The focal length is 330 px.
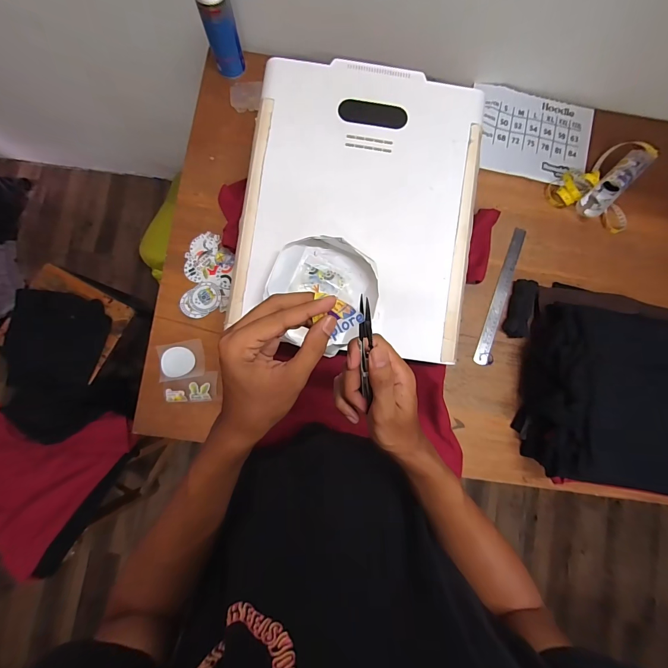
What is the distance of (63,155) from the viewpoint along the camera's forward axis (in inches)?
65.44

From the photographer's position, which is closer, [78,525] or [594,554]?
[78,525]

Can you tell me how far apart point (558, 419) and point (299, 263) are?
561 millimetres

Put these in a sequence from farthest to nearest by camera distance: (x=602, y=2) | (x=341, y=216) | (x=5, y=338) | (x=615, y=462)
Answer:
(x=5, y=338), (x=602, y=2), (x=615, y=462), (x=341, y=216)

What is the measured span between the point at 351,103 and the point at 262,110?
15.9 centimetres

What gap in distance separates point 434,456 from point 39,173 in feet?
7.140

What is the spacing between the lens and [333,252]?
1.873ft

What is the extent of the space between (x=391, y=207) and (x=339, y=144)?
0.481 ft

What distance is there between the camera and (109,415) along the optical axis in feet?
3.297

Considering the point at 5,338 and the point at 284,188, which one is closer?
the point at 284,188

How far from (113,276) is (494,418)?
5.605ft

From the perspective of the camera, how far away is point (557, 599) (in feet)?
4.920

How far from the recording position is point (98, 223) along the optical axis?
61.70 inches

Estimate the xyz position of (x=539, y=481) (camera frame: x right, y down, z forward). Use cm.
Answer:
(44.3, 31.6, 71.2)

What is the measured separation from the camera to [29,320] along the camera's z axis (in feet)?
3.005

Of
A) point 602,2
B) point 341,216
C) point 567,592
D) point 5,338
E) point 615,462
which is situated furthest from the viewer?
point 567,592

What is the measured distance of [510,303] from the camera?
0.745 m

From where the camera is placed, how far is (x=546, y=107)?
793mm

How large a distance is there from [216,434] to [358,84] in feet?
2.076

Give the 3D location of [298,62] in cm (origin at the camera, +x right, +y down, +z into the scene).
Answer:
(-6.4, -48.7, 59.5)

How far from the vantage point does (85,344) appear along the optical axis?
0.948 m

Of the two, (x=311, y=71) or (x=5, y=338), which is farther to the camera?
(x=5, y=338)

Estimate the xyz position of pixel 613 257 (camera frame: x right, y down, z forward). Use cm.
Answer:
(66.5, -18.3, 78.8)
